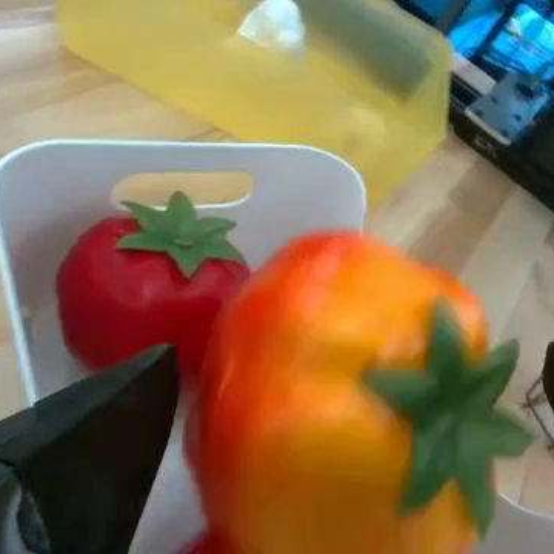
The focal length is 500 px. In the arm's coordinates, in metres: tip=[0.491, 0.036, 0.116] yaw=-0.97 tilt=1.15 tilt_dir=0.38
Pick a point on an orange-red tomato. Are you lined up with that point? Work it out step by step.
Orange-red tomato: at (343, 408)
Where the gripper would land if lowered straight down: (363, 368)
Error right in the image ≈ -0.012 m
Error up in the image ≈ -0.017 m
Image right, in the arm's axes = (cos(yaw), sin(yaw)) = (cos(-0.97), sin(-0.97)) = (0.565, -0.825)
Image up, in the arm's axes = (-sin(yaw), cos(yaw)) = (0.825, 0.565)
Move = error right × image right + error up × image up = -0.012 × (0.565, -0.825) + (-0.017) × (0.825, 0.565) = (-0.021, 0.000) m
Goal = tip + move = (0.491, 0.036) + (-0.021, 0.000) = (0.470, 0.036) m
Distance to move = √((-0.021)² + 0.000²) = 0.021 m
Lined up (within 0.02 m)? 0.021 ≥ 0.02, so no
